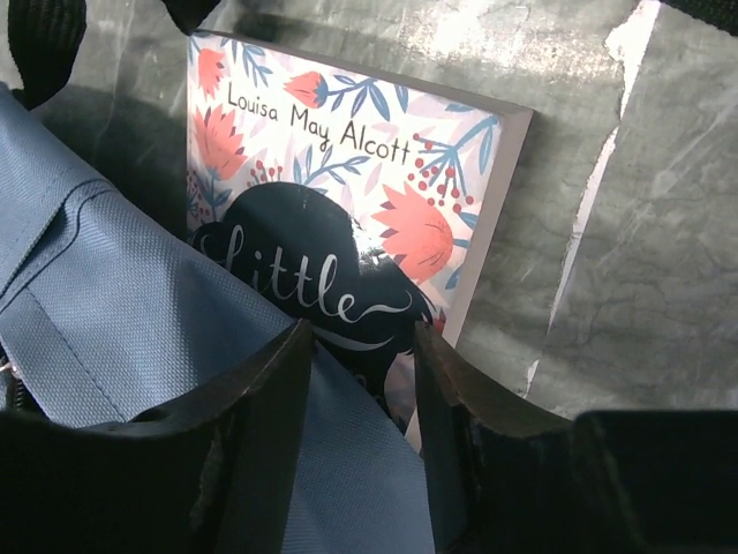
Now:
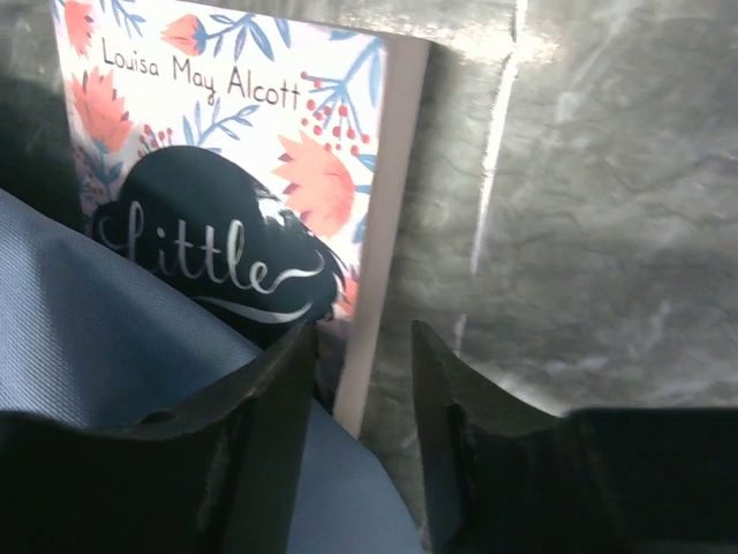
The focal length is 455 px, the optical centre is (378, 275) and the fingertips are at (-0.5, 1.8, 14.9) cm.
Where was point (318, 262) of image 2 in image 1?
[407, 301]
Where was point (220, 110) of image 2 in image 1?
[331, 156]
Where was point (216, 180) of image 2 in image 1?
[317, 217]
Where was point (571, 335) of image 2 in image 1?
[642, 394]
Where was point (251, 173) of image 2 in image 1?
[353, 215]
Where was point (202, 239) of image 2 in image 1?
[296, 266]
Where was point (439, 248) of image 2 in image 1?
[520, 298]
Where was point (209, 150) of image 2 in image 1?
[315, 190]
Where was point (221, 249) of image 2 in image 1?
[313, 278]
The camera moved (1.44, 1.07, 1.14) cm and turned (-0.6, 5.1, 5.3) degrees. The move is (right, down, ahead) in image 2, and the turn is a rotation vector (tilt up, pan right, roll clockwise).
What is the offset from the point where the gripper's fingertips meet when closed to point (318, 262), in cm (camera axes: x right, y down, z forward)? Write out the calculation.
Same point in image 1: (407, 301)
Lens distortion: small
With the camera's turn undone = (407, 301) rotated by (0.6, -5.1, -5.3) degrees = (369, 295)
Disparity in x = 369 - 318 = 51 px
Pixels from centre = 369 - 378 = -9 px
Depth = (focal length × move right - pixels from centre × move ahead) / disparity = (455 × 1.44 - (-9) × 1.14) / 51 = (655.2 - (-10.26)) / 51 = 665.46 / 51 = 13.0 cm
Right of the camera = (x - centre x) × depth / focal length = (318 - 378) × 13.0 / 455 = -1.7 cm
Down from the camera = (y - centre y) × depth / focal length = (262 - 275) × 13.0 / 455 = -0.4 cm
Offset = (right, down, depth) - fingertips = (-1.7, -0.4, 13.0) - (-0.5, 1.8, 14.9) = (-1.2, -2.2, -1.9) cm
Between the fingers? no
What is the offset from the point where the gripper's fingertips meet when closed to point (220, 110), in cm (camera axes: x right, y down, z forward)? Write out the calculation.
Same point in image 1: (331, 156)
Lens distortion: small
With the camera's turn undone = (331, 156) rotated by (0.6, -5.1, -5.3) degrees = (278, 156)
Disparity in x = 278 - 220 = 58 px
Pixels from centre = 278 - 378 = -100 px
Depth = (focal length × move right - pixels from centre × move ahead) / disparity = (455 × 1.44 - (-100) × 1.14) / 58 = (655.2 - (-114)) / 58 = 769.2 / 58 = 13.3 cm
Right of the camera = (x - centre x) × depth / focal length = (220 - 378) × 13.3 / 455 = -4.6 cm
Down from the camera = (y - centre y) × depth / focal length = (110 - 275) × 13.3 / 455 = -4.8 cm
Offset = (right, down, depth) - fingertips = (-4.6, -4.8, 13.3) - (-0.5, 1.8, 14.9) = (-4.1, -6.6, -1.6) cm
Between the fingers? no
